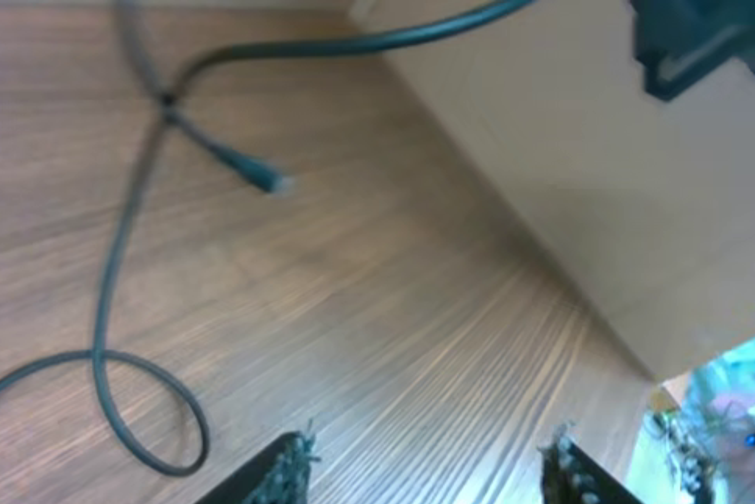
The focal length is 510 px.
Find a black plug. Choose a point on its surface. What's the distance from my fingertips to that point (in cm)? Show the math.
Where the fingertips would meet: pixel (428, 461), depth ≈ 9.5 cm
Black plug: pixel (256, 172), depth ≈ 53.6 cm
Forward = object depth − fingertip depth = 53.6 − 9.5 = 44.1 cm
Right of the fingertips ≈ -18.7 cm
Down from the fingertips ≈ -15.1 cm
Total distance = √(forward² + right² + down²) = √(44.1² + (-18.7)² + (-15.1)²) = 50.2 cm
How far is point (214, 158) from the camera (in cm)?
51.3
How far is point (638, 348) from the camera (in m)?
0.832
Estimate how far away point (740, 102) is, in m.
0.633
